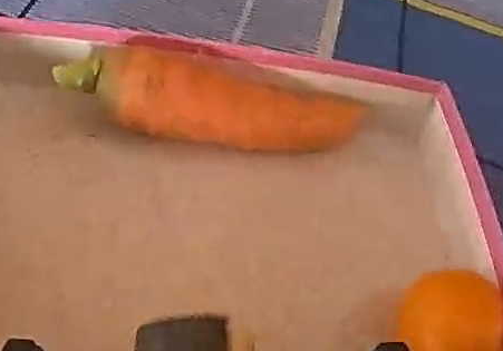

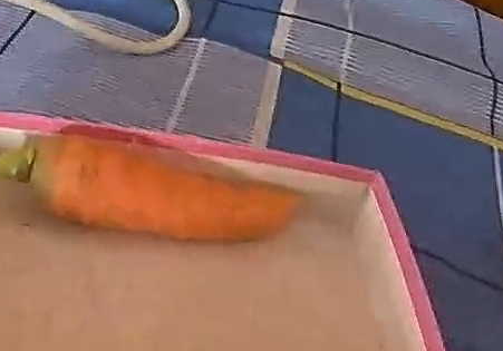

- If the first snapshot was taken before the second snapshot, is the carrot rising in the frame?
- no
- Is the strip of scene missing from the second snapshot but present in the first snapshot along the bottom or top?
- bottom
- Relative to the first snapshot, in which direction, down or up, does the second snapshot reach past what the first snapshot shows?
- up
